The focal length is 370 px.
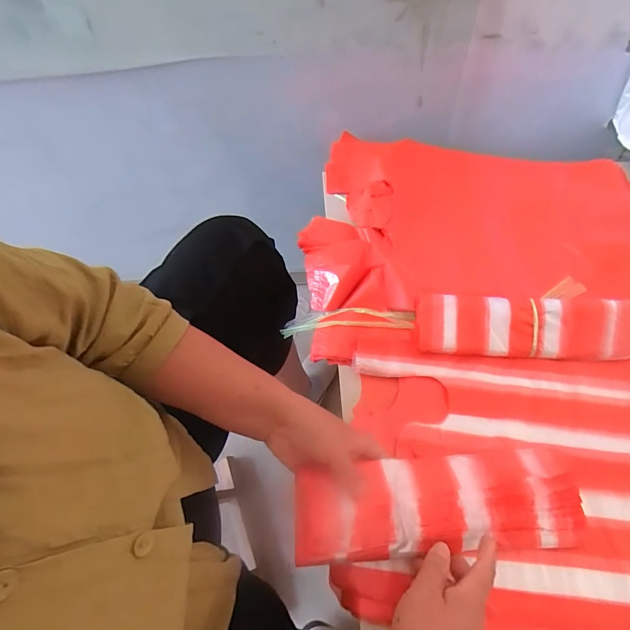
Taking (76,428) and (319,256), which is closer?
(76,428)

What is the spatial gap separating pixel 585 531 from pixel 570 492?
0.039m

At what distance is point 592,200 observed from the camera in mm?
571

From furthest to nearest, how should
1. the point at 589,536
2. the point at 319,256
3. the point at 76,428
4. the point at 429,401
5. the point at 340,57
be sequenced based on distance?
1. the point at 340,57
2. the point at 319,256
3. the point at 429,401
4. the point at 589,536
5. the point at 76,428

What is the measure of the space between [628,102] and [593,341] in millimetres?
558

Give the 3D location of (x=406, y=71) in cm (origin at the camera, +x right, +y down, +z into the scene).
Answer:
(17.3, -44.9, 68.7)

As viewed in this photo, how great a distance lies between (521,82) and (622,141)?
0.235 metres

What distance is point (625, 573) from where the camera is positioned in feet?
1.140

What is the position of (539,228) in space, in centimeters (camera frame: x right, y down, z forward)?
(35.2, -13.5, 55.8)

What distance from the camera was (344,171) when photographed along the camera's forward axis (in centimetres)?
71.0

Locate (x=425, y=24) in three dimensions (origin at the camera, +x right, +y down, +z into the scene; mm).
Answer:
(184, -474, 606)

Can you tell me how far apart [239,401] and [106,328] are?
137mm

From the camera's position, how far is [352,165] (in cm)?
71.1

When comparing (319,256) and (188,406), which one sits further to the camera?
(319,256)

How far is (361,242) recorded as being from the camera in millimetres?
581

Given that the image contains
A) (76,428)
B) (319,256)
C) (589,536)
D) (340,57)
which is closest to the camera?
(76,428)

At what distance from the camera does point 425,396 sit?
0.480 m

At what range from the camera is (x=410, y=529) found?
36.4 cm

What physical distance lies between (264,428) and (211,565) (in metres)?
0.124

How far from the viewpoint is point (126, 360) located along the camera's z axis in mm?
364

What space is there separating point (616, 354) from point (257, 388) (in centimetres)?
48.1

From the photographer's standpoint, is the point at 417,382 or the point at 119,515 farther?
the point at 417,382

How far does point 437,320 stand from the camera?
0.503 m
